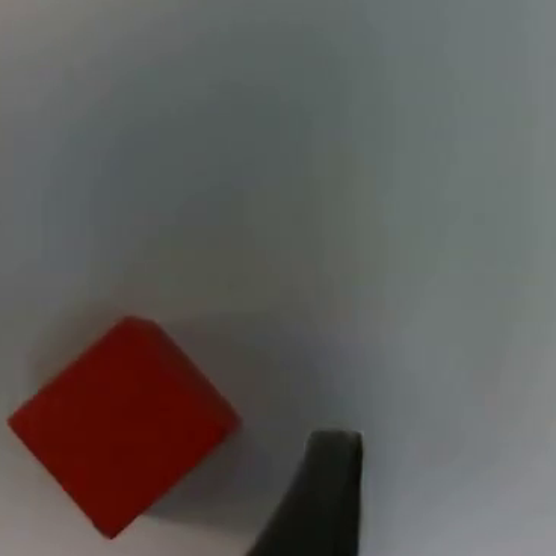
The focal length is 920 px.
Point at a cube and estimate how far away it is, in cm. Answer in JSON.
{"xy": [126, 422], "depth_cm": 28.8}
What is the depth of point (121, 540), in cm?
32.8
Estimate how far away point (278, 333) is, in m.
0.336
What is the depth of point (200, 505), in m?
0.328
